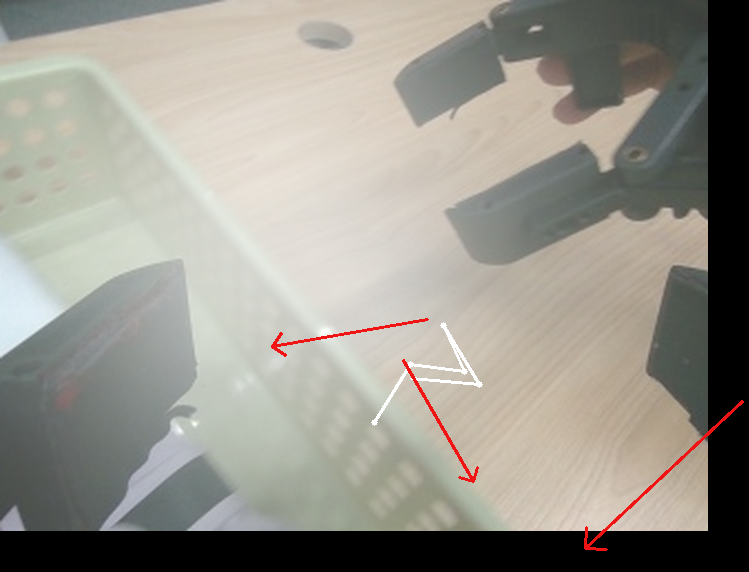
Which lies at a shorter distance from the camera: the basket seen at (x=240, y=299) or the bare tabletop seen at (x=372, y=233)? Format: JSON {"value": "basket"}
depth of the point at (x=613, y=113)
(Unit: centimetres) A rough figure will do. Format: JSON {"value_cm": 42}
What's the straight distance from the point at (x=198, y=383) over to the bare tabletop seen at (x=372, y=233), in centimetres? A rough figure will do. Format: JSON {"value_cm": 13}
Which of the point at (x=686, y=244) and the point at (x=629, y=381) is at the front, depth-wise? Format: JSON {"value": "point at (x=629, y=381)"}
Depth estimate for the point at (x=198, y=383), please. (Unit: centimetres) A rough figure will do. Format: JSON {"value_cm": 23}
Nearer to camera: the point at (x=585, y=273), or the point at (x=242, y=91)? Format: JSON {"value": "point at (x=585, y=273)"}
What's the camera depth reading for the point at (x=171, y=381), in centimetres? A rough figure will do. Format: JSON {"value_cm": 8}
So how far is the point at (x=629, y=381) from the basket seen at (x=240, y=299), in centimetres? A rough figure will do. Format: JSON {"value_cm": 21}
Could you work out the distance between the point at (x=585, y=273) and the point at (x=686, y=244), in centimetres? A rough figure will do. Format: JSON {"value_cm": 10}
